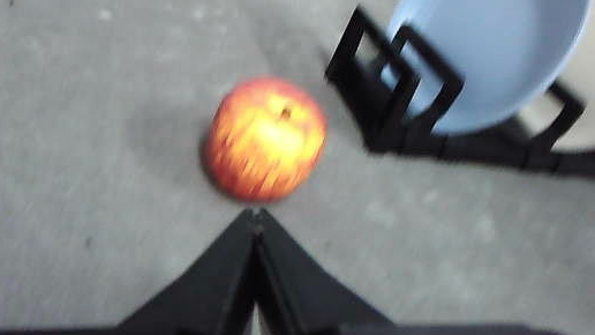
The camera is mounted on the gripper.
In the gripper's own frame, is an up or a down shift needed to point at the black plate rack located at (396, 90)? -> down
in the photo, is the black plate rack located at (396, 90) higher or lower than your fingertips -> higher
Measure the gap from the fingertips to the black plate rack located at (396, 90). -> 30.9cm
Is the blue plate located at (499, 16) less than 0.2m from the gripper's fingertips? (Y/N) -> N
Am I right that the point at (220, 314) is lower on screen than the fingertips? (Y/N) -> Y
